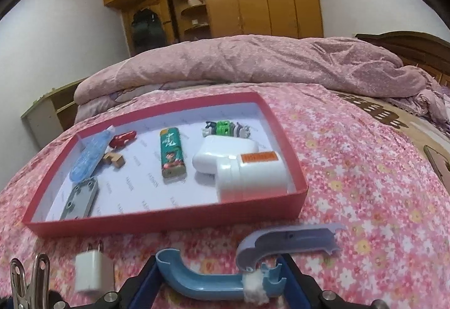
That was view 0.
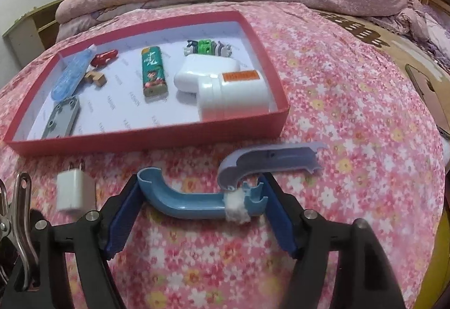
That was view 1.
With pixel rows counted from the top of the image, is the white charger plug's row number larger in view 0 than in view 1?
yes
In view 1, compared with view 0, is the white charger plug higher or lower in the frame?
higher
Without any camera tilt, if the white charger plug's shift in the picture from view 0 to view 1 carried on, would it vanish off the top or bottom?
top
